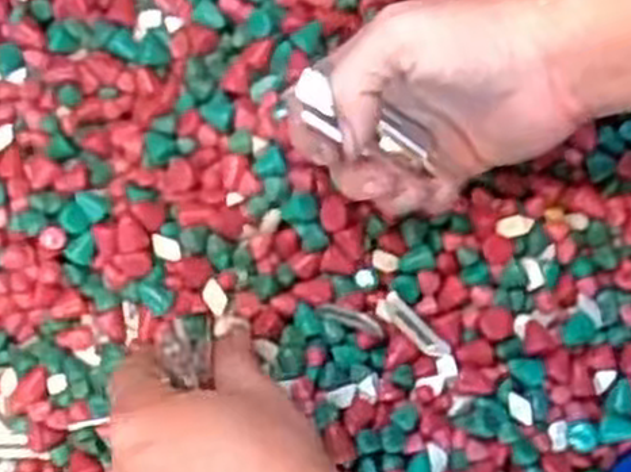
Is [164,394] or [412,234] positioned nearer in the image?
[164,394]

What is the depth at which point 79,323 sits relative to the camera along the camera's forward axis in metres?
0.49

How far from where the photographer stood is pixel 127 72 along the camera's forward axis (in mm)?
511

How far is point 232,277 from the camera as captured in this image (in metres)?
0.48

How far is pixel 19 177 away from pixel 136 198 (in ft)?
0.18

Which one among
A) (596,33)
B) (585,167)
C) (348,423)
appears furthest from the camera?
(585,167)

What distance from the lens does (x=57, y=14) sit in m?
0.52

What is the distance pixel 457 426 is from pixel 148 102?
0.21 m

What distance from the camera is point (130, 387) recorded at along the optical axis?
0.39 metres

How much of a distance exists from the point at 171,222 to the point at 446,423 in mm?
153

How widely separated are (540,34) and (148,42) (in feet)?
0.69

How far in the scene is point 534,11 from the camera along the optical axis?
381 mm

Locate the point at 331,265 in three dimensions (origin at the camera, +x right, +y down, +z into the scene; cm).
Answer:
(0.7, 1.4, 48.2)

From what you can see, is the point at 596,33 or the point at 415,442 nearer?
the point at 596,33

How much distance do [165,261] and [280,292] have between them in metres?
0.05

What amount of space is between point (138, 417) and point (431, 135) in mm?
166

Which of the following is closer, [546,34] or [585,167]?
[546,34]

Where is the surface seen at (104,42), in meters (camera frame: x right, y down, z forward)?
(-0.101, -0.093, 0.512)

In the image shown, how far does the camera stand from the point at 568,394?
18.41 inches

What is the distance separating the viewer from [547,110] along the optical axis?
0.40 metres

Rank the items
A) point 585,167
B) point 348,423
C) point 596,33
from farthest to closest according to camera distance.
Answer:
point 585,167
point 348,423
point 596,33

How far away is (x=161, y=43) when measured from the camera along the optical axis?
1.687ft

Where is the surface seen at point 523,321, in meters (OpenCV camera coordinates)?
(0.092, 0.038, 0.474)
